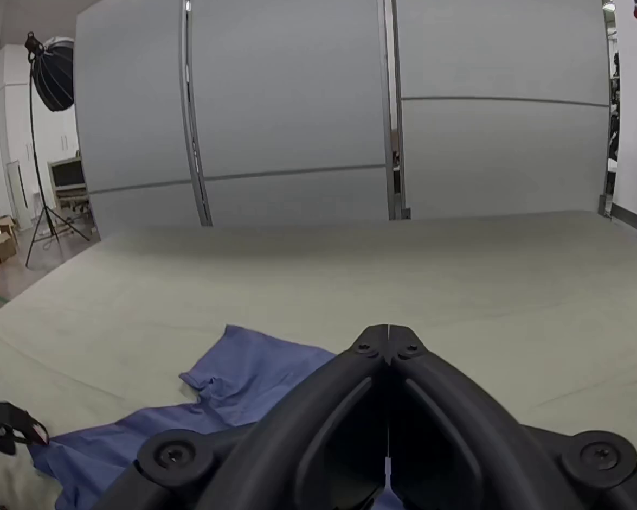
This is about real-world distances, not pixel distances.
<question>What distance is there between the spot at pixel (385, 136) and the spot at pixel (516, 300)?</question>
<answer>0.99 metres</answer>
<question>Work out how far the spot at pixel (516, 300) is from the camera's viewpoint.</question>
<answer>0.54 metres</answer>
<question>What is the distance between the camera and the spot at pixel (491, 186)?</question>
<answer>1.28 metres</answer>
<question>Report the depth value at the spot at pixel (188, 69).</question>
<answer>1.31 metres</answer>
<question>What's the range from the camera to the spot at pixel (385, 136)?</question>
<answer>1.29 metres</answer>
